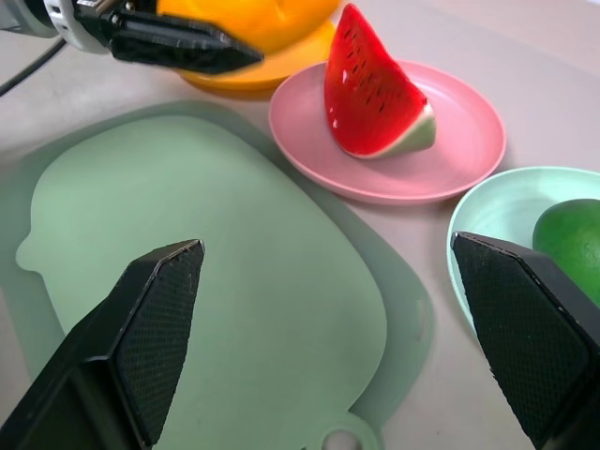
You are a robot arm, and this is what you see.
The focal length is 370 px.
### Tell me if point [268, 364] is beyond 39 cm from the camera.
No.

### As seen in the photo, which lies farther from the camera: point [555, 284] or point [142, 164]? Reply in plain English.
It would be point [142, 164].

### Where along the depth axis is the red watermelon wedge near [375, 94], counting from the camera? Reply in plain English.
Approximately 27.1 cm.

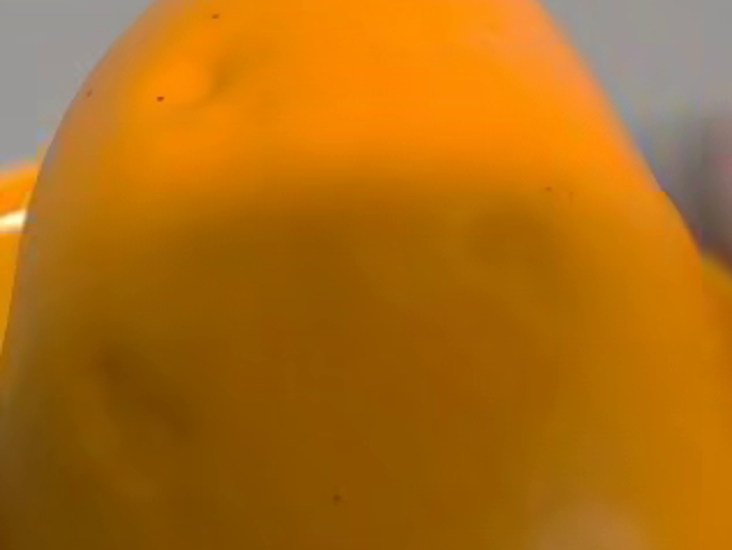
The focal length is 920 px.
### Tell me if the mango near [377, 421] is beyond 3 cm from the camera.
Yes.

### Where along the depth axis is point [691, 511], counting from the camera? Reply in plain English.
Approximately 6.5 cm.

